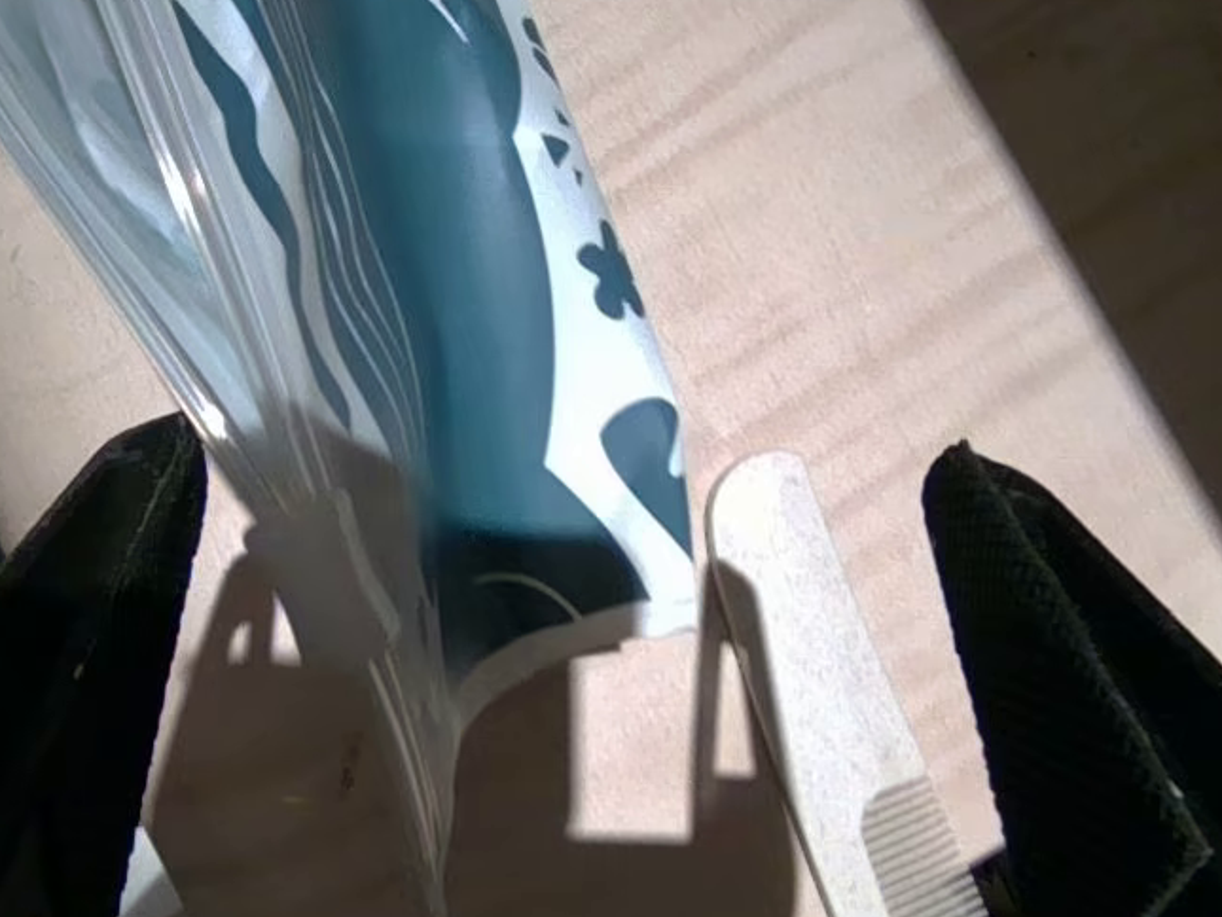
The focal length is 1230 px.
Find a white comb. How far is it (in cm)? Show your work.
Pixel: (885, 859)
Edges: (809, 862), (940, 807)
Size in the image = √((940 − 809)² + (862 − 807)²) = 142 px
Actual size ≈ 2.5 cm
Distance from the camera = focal length × actual size ÷ size in the image = 1230 × 2.5 ÷ 142 = 21.7 cm
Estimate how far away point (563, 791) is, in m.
0.215
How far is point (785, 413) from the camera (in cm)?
22.2
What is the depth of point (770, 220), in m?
0.228
